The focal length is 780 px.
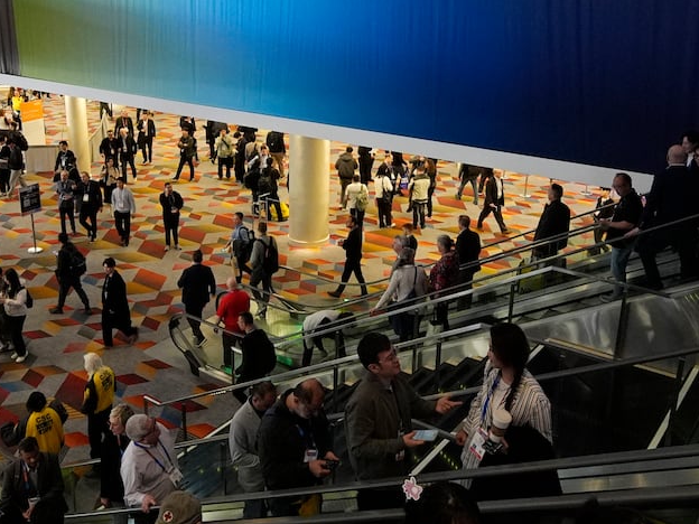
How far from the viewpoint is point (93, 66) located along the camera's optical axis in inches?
507

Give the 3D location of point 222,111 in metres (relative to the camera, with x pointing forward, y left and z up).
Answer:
(11.63, 1.98, 2.34)

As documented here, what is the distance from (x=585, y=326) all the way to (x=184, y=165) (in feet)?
43.1

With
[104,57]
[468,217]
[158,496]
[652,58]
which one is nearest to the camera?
[158,496]

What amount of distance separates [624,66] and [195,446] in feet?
19.1

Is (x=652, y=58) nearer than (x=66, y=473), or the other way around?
(x=66, y=473)

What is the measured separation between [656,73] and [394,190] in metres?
7.52

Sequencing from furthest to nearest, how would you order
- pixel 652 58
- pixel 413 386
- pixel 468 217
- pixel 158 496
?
pixel 468 217 → pixel 652 58 → pixel 413 386 → pixel 158 496

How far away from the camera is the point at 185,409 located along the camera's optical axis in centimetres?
759

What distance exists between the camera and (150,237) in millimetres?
14100

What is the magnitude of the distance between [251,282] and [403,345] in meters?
5.21

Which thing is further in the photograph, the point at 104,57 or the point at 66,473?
the point at 104,57

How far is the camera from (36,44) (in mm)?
13644

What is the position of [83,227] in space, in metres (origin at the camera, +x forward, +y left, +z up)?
(14.54, 5.14, 0.69)

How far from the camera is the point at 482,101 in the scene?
9.33 metres

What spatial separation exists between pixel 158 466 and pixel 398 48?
6.34 meters

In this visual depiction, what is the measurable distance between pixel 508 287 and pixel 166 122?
19.4 m

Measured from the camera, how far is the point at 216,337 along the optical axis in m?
9.48

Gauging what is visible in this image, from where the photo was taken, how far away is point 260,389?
217 inches

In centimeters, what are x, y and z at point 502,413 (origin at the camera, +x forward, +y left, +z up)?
(346, -63, -63)

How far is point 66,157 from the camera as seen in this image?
14.1 m

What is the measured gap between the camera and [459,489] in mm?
2388
